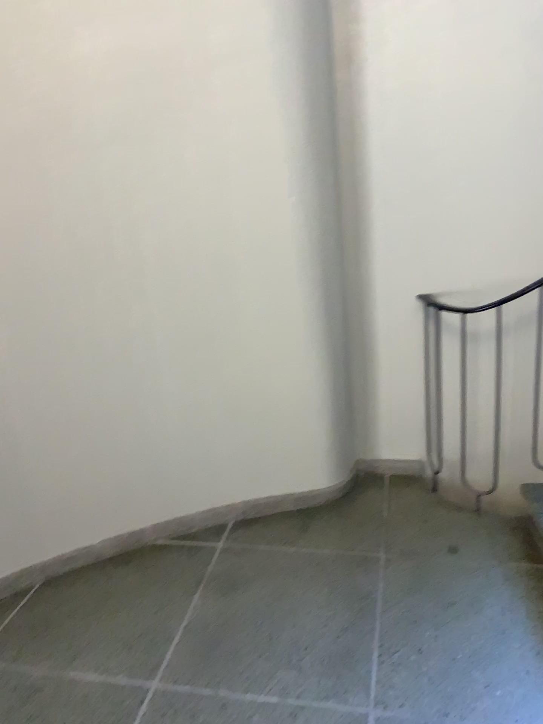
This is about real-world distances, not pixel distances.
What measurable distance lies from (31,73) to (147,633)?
1967mm

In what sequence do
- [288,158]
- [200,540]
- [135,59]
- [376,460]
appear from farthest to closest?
[376,460], [200,540], [288,158], [135,59]

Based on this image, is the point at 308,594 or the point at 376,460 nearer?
the point at 308,594

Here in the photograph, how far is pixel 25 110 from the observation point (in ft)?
6.78

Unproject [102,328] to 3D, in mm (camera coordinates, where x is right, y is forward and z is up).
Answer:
(-659, 2359, 102)

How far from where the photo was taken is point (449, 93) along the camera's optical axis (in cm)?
245

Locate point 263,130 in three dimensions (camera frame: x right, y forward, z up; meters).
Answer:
(-0.03, 2.32, 0.86)

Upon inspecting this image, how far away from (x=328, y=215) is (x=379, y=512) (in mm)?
1336

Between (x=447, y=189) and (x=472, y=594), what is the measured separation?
1.61 metres

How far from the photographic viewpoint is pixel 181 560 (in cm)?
250

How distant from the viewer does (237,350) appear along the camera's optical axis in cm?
255

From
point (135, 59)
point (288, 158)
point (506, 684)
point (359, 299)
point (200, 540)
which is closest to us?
point (506, 684)

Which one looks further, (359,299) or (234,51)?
(359,299)

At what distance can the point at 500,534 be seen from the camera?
8.19 feet

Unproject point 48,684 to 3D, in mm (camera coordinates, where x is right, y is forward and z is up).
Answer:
(-713, 1935, -1061)

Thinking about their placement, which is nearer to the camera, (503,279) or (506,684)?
(506,684)

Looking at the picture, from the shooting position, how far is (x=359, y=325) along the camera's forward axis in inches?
112

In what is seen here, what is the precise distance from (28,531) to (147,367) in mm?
809

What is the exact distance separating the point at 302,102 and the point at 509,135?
34.0 inches

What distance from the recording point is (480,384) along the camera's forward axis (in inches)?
111

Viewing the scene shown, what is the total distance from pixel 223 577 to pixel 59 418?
90cm

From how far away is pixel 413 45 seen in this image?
2.44 m

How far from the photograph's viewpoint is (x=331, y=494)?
286 cm
